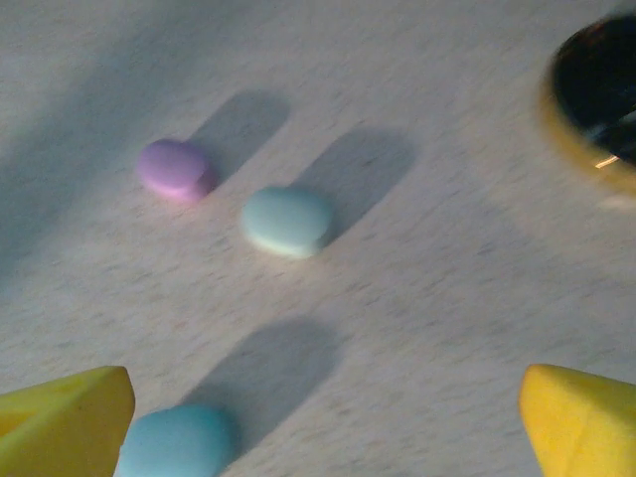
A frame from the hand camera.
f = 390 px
1. How far up or down in the gripper frame must the TCP shift to be aligned with the blue case near (177,443)?
down by 108mm
2. Does the end effector need a leftward or rightward shift to align with the pale teal case near (287,221)?
left
3. If the gripper were to line up with the purple case near (174,168), would it shift left or right?
left
4. gripper pushed 140mm where it points... still short of the blue case near (177,443)?
nope
5. In the direction the gripper is pointing, how far off is the pale teal case near (287,221)?
about 158mm
6. sideways move needed to align with the blue case near (177,443)?
left by 74mm
